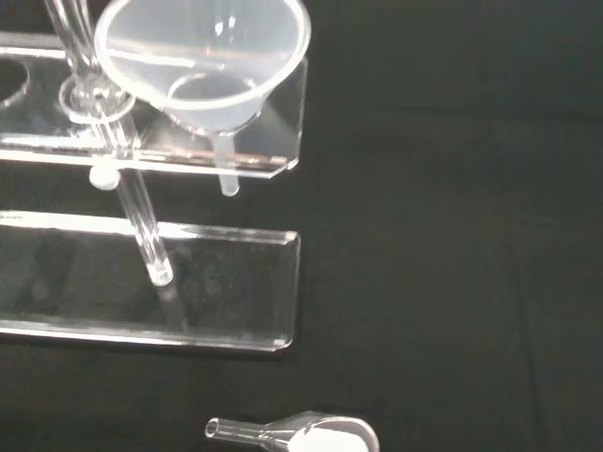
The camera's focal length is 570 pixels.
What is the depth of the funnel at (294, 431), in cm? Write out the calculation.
Physical size ~ 10.5 cm
Edge pixels: (205, 431), (373, 431)
Apparent size = 373 - 205 = 168 px
Distance from the camera = focal length * physical size / apparent size = 570 * 10.5 / 168 = 35.6 cm
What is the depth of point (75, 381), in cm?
38.2
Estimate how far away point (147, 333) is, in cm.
40.2
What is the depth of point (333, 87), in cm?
56.0
